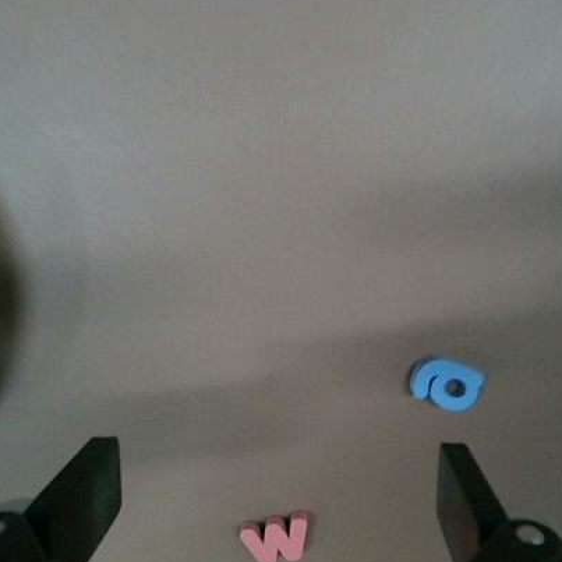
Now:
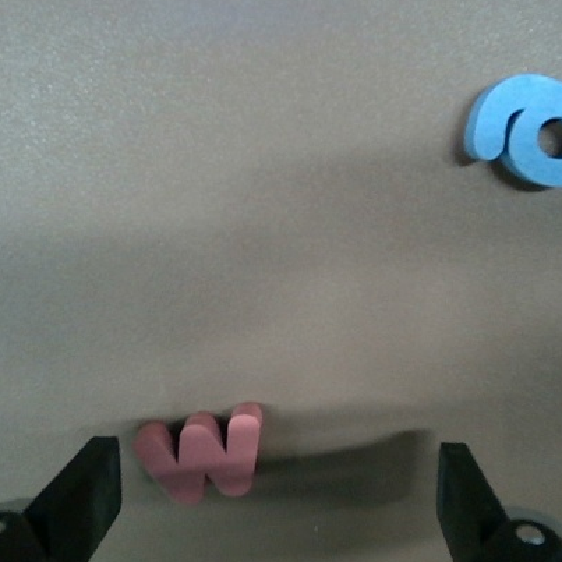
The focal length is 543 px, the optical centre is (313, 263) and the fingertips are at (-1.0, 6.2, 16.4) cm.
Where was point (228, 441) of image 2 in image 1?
[290, 532]
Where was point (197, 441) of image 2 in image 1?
[273, 532]
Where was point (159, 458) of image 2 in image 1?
[254, 541]
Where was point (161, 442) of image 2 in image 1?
[254, 533]
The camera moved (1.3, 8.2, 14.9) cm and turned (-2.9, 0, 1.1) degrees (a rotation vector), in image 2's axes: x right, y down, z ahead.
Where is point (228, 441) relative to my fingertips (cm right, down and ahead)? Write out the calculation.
In image 1: (290, 532)
Lens distortion: small
Corrected for the turn = (290, 532) rotated by (2.9, 0, -1.1) degrees = (295, 499)
Shift in x = 295 - 228 = 67 px
Pixels from centre = 295 - 313 = -18 px
Depth = (focal length * move right - pixels from centre * move ahead) / shift = (543 * 1.3 - (-18) * 14.9) / 67 = (705.9 - (-268.2)) / 67 = 974.1 / 67 = 14.5 cm
Right of the camera = (x - centre x) * depth / focal length = (228 - 313) * 14.5 / 543 = -2.3 cm
Down from the camera = (y - centre y) * depth / focal length = (441 - 263) * 14.5 / 543 = 4.8 cm
From the fingertips = (right, down, depth) - fingertips = (-2.3, 4.8, 14.5) - (-1.0, 6.2, 16.4) = (-1.3, -1.4, -1.9) cm
Between the fingers? maybe
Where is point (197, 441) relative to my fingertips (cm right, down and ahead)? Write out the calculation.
In image 1: (273, 532)
Lens distortion: small
Corrected for the turn = (273, 532) rotated by (2.9, 0, -1.1) degrees = (279, 499)
Shift in x = 279 - 197 = 82 px
Pixels from centre = 279 - 313 = -34 px
Depth = (focal length * move right - pixels from centre * move ahead) / shift = (543 * 1.3 - (-34) * 14.9) / 82 = (705.9 - (-506.6)) / 82 = 1212.5 / 82 = 14.8 cm
Right of the camera = (x - centre x) * depth / focal length = (197 - 313) * 14.8 / 543 = -3.2 cm
Down from the camera = (y - centre y) * depth / focal length = (441 - 263) * 14.8 / 543 = 4.9 cm
From the fingertips = (right, down, depth) - fingertips = (-3.2, 4.9, 14.8) - (-1.0, 6.2, 16.4) = (-2.2, -1.3, -1.6) cm
Between the fingers? maybe
